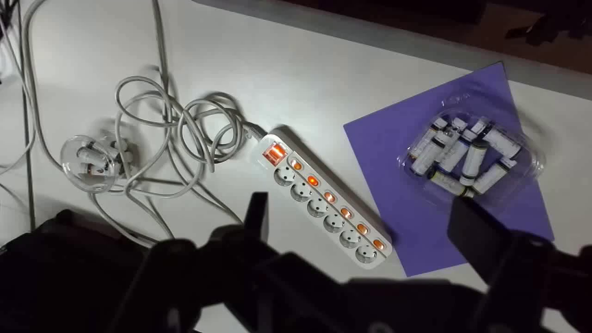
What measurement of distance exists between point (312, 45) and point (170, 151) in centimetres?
35.0

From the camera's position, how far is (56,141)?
2.413 feet

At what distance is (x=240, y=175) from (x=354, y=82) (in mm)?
281

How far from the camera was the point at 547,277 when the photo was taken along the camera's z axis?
9.2 cm

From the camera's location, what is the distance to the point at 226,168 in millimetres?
673

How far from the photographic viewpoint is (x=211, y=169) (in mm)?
603

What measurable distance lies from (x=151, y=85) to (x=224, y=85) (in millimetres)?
148

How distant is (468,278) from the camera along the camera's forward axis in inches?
25.46

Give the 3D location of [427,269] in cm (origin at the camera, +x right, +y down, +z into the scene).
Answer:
(25.0, 19.6, 65.4)

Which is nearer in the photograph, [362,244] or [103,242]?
[362,244]

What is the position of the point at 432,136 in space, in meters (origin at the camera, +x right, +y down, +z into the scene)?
(0.214, -0.051, 0.541)

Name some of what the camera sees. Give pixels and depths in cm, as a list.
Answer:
- purple sheet (392, 185): 61.5 cm

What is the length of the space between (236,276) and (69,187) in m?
0.824

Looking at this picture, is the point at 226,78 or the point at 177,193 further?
the point at 177,193

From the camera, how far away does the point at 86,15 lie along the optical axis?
62.8 cm

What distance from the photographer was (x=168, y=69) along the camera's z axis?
632 millimetres

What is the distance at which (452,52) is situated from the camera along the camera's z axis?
52.7 centimetres

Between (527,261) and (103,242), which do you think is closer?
(527,261)
